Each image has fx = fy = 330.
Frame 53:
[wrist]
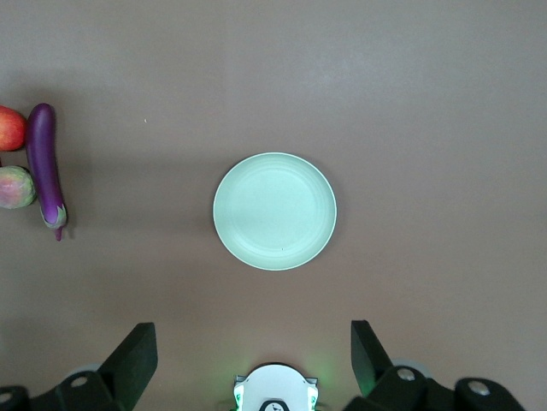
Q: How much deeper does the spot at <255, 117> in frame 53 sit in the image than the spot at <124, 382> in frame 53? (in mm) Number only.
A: 465
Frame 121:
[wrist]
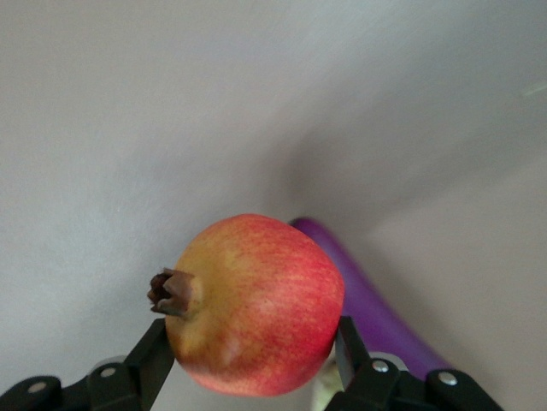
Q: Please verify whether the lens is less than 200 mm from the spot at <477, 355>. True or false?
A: false
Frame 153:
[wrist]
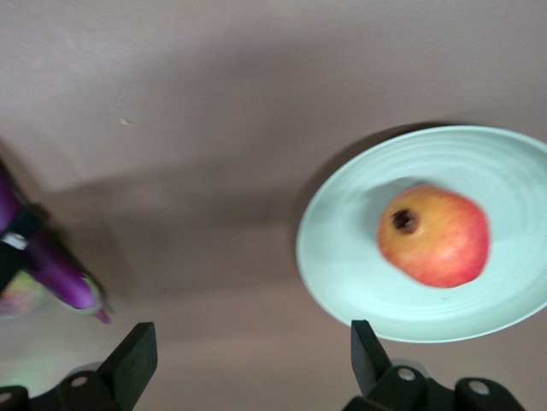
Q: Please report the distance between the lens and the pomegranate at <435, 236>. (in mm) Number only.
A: 221
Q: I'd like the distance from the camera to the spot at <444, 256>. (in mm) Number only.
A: 221
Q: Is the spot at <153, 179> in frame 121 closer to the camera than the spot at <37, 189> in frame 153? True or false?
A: true
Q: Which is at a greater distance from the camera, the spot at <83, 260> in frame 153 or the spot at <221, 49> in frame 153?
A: spot at <83, 260> in frame 153
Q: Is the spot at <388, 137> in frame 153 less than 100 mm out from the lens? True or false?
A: false
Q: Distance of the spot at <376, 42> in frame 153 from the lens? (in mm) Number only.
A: 230
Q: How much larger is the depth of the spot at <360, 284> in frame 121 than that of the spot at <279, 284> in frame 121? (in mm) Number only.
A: 70
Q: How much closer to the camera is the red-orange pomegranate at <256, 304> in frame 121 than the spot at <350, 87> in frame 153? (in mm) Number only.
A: 135
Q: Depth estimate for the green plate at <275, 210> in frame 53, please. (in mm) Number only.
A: 622
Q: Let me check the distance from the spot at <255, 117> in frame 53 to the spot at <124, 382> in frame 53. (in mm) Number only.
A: 515
